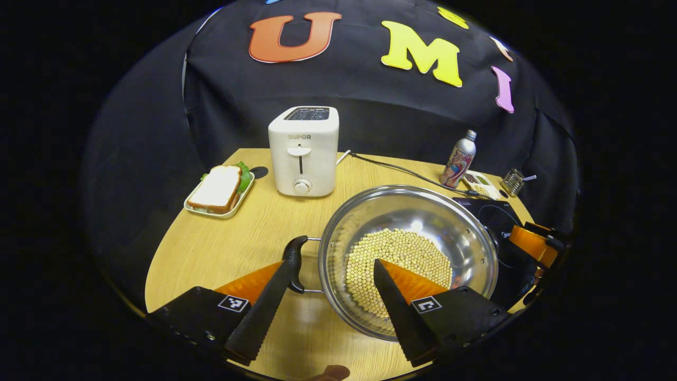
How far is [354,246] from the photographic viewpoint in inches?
9.71

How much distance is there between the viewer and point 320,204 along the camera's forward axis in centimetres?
32.4

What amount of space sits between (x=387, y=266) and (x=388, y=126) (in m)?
0.578

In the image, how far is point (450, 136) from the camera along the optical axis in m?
0.571

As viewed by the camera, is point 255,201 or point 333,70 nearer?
point 255,201

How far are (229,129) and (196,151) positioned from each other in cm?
18.3

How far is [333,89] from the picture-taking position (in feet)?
1.532

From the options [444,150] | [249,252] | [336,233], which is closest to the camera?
[336,233]

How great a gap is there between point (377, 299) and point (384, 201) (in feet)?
0.543

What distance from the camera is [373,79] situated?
1.463 feet

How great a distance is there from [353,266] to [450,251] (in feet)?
0.583

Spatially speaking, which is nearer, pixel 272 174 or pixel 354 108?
pixel 272 174

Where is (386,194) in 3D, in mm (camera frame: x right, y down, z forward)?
(75, 2, 251)

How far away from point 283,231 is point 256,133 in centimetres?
47.8

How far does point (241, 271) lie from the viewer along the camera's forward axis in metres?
0.194

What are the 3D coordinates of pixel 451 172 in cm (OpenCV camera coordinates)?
(31.0, -6.5, 38.4)

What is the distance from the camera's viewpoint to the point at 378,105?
1.675 feet

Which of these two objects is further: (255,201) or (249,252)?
(255,201)

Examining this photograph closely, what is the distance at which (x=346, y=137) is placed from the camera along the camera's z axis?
1.952 feet

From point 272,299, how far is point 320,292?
12.1 cm

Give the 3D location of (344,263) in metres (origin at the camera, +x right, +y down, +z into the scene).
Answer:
(0.009, 0.112, 0.220)

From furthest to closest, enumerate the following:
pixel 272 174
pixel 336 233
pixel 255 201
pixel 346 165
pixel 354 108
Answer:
1. pixel 354 108
2. pixel 346 165
3. pixel 272 174
4. pixel 255 201
5. pixel 336 233

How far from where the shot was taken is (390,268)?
12.8 cm
